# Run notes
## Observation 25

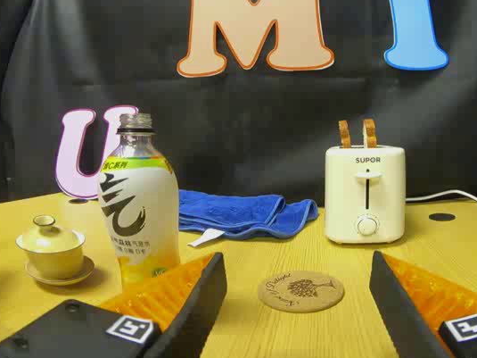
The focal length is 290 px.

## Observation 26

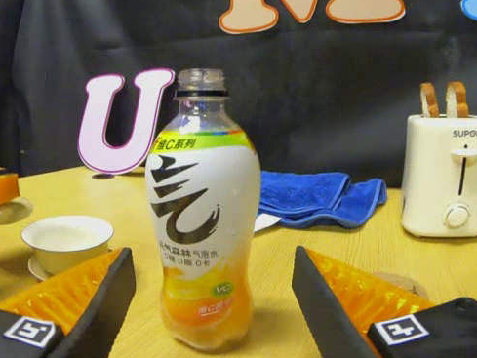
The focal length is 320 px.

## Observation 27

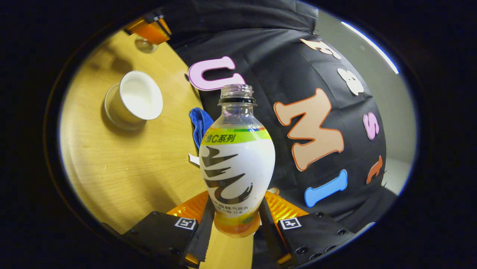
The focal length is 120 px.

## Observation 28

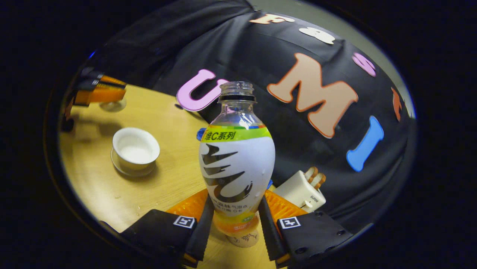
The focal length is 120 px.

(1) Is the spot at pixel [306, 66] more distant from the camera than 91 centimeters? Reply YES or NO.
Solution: NO
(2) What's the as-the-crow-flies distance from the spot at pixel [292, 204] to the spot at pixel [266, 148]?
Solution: I get 7.2 centimeters.
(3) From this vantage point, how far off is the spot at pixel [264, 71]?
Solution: Looks like 51.1 centimeters.
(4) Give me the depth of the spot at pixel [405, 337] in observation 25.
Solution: Estimated at 8.0 centimeters.
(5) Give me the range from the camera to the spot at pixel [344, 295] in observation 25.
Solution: Somewhere near 27.8 centimeters.
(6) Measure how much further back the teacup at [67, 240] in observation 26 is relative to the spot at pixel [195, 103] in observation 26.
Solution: 11.3 centimeters behind.
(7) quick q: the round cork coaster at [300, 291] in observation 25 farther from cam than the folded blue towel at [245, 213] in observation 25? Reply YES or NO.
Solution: NO
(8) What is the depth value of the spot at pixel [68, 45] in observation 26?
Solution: Depth: 77.4 centimeters.
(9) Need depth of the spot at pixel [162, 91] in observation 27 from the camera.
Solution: 31.7 centimeters from the camera.
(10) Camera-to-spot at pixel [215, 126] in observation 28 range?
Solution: 7.6 centimeters or so.
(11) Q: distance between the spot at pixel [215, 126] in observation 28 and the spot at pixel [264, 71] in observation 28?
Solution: About 58.7 centimeters.
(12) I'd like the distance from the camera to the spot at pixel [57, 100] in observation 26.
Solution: Around 81.4 centimeters.
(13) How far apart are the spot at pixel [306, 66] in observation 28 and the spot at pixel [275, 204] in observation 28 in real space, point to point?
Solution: That's roughly 60.2 centimeters.
